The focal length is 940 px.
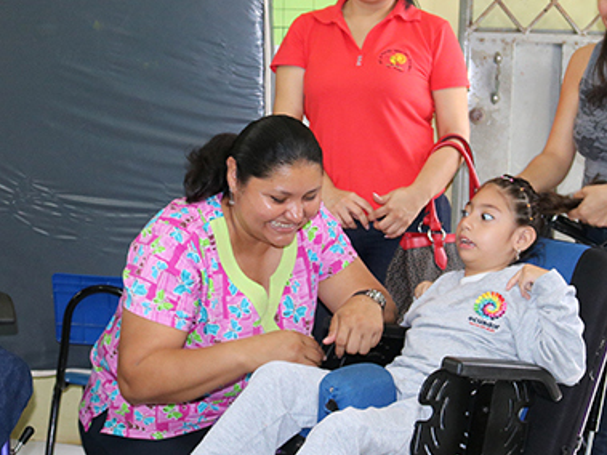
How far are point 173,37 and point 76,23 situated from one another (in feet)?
1.01

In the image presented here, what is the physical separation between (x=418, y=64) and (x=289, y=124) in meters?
0.64

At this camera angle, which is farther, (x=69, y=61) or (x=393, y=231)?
(x=69, y=61)

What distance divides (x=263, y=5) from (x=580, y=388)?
1.43 meters

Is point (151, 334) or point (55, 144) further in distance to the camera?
point (55, 144)

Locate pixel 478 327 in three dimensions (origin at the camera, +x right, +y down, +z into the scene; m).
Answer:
(0.34, 0.19, 1.86)

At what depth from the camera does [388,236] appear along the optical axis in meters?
2.19

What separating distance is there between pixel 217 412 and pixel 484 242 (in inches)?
25.6

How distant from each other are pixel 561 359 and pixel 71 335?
1576mm

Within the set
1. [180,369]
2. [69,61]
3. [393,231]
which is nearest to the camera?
[180,369]

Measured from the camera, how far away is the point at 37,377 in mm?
3039

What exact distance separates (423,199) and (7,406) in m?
1.01

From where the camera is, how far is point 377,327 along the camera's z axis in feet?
6.12

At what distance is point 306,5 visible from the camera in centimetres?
314

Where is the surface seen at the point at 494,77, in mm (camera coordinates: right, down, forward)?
(613, -484, 3020)

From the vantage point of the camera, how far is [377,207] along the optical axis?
221 cm

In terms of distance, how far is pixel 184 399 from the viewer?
177 centimetres

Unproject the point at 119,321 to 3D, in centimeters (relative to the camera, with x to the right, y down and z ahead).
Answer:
(-39, 19, 196)

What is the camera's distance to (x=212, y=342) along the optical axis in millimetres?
1864

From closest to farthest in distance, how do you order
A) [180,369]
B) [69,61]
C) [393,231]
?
[180,369] < [393,231] < [69,61]

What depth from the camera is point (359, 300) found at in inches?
75.2

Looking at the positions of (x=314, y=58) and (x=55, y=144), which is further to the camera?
(x=55, y=144)

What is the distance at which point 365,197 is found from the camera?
224 centimetres
